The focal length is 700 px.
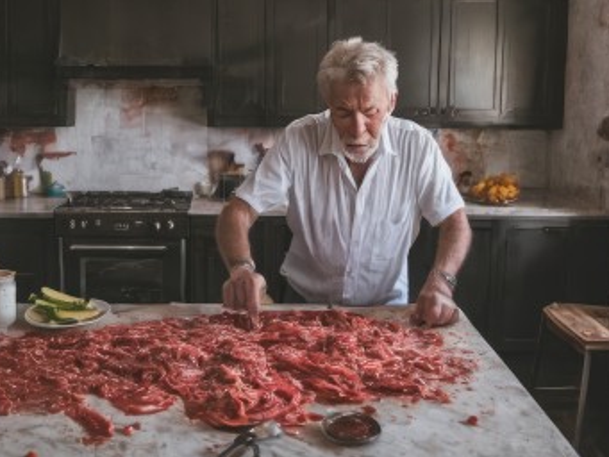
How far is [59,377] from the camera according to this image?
70.6 inches

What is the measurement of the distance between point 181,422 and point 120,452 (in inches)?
6.9

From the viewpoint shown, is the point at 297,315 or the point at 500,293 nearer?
the point at 297,315

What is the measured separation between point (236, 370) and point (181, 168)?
362cm

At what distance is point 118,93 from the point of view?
5.20 meters

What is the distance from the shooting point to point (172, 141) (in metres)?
5.30

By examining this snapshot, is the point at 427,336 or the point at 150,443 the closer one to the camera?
the point at 150,443

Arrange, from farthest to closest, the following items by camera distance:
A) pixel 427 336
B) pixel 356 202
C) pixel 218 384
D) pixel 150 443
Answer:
pixel 356 202 → pixel 427 336 → pixel 218 384 → pixel 150 443

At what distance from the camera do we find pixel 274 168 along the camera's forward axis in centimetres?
288

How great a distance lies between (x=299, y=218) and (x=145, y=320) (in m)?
0.88

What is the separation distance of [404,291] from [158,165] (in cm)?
291

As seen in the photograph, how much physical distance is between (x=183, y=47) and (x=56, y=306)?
295 centimetres

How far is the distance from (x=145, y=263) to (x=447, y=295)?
2.61 m

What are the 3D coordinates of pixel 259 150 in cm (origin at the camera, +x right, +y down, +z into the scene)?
(-34, -59, 535)

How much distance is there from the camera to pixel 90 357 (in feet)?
6.36

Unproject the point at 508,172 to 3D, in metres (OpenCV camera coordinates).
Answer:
(1.57, -0.44, 5.62)

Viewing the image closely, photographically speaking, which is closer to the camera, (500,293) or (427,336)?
(427,336)

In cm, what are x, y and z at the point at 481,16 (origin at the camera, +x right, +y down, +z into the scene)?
(124, -149, 505)

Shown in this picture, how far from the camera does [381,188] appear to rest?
2.92 m

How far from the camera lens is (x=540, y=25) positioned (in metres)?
5.10

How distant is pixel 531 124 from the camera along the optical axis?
521 centimetres

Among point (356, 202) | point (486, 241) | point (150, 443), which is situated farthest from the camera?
point (486, 241)

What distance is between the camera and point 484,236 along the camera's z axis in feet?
15.3
